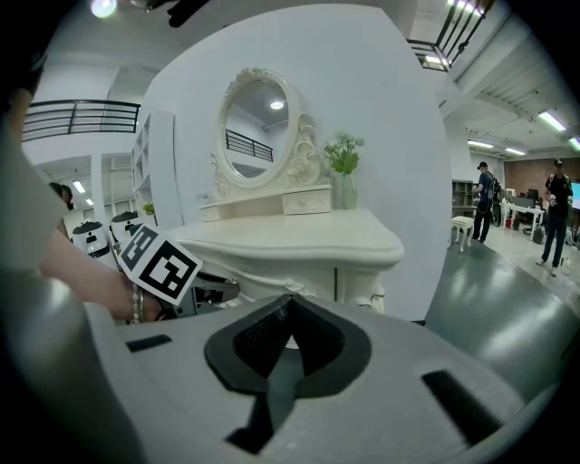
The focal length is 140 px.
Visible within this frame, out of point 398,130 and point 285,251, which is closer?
point 285,251

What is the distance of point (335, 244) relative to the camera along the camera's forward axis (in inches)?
6.93

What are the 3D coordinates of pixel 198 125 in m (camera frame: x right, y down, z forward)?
(-0.712, -0.785, 0.766)

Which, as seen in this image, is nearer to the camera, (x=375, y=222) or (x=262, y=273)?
(x=262, y=273)

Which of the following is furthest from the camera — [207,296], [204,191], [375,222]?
[204,191]

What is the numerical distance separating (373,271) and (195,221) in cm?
127.2

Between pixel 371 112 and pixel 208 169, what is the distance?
98.6 centimetres

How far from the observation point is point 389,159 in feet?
1.45

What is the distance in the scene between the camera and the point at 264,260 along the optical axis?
195 millimetres

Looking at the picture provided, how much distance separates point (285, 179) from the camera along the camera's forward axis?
0.59 metres

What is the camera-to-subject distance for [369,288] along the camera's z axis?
0.18 meters

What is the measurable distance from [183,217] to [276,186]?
1078mm

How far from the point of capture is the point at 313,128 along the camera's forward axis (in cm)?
50.8

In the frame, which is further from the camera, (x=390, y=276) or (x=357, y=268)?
(x=390, y=276)

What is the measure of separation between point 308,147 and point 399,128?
1.281 ft

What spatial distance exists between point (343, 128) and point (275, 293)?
2.091ft

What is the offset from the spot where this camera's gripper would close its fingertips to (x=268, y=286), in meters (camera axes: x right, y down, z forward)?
(-0.034, 0.049, 0.118)

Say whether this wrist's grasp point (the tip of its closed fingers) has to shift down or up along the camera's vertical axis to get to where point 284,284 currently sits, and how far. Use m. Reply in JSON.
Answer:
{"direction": "down", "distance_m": 0.036}

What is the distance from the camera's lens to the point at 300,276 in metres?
0.21

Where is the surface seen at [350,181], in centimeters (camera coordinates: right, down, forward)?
(20.6, -16.7, 45.0)

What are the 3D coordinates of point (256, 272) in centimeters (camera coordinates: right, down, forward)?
(-6.2, 7.7, 22.8)

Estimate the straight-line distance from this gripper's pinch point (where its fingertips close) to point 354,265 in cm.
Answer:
9.9

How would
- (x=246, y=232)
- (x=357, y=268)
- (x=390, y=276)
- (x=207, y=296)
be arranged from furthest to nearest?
(x=390, y=276), (x=246, y=232), (x=207, y=296), (x=357, y=268)

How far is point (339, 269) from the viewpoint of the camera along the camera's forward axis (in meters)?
0.19

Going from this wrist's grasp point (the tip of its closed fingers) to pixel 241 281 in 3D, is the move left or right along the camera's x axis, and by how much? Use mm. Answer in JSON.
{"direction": "left", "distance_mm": 97}

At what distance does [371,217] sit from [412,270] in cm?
46.1

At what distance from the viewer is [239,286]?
0.840ft
